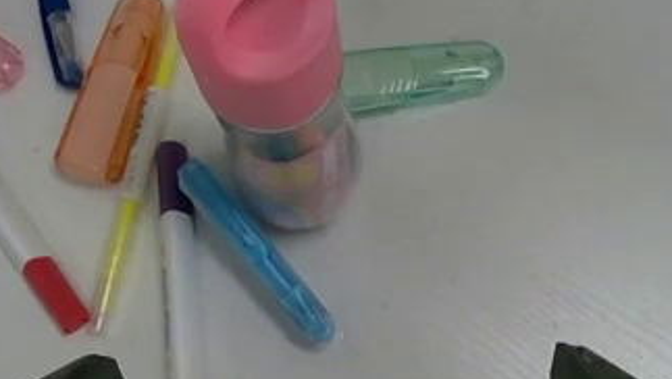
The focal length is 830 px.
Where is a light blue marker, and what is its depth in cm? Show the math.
Location: (215, 203)
Opposite edges: (184, 167), (330, 338)
Span in the image = sqrt((330 - 184)^2 + (338 - 167)^2) = 225 px
Real span: about 8.3 cm
Depth = focal length * real span / span in the image = 830 * 8.3 / 225 = 30.6 cm
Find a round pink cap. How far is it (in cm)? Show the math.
Location: (256, 11)
Opposite edges: (188, 62), (336, 12)
Span in the image = sqrt((336 - 188)^2 + (62 - 12)^2) = 156 px
Real span: about 4.0 cm
Depth = focal length * real span / span in the image = 830 * 4.0 / 156 = 21.3 cm
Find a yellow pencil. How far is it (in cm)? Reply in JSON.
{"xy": [159, 98], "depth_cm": 33.1}
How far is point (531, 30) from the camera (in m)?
0.342
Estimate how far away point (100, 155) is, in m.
0.317
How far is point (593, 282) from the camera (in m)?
0.312
